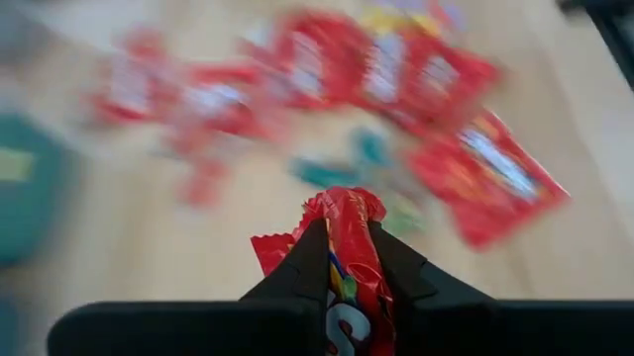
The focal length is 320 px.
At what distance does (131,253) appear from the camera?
0.259 metres

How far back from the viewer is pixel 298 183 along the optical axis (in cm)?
25.6

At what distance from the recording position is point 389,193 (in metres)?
0.236

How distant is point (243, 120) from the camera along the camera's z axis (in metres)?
0.283

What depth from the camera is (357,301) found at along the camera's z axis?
7.7 cm

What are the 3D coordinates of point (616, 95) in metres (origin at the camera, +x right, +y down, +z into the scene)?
(0.221, -0.064, 0.236)

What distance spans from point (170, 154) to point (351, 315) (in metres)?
0.264

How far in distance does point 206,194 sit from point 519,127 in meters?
0.253

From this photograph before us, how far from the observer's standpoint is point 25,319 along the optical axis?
0.248 meters

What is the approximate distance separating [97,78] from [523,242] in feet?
1.445

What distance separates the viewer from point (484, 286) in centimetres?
20.1

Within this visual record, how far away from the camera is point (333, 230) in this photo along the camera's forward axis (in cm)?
9.7

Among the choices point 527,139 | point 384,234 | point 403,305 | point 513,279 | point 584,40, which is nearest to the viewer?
point 403,305

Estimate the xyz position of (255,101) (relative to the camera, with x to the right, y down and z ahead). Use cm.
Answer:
(-5.7, -7.1, 28.5)

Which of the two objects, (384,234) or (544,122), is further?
(544,122)

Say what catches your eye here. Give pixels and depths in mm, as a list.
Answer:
- shiny red packet [349,246]: 87 mm

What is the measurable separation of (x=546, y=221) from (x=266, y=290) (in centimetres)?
21.8
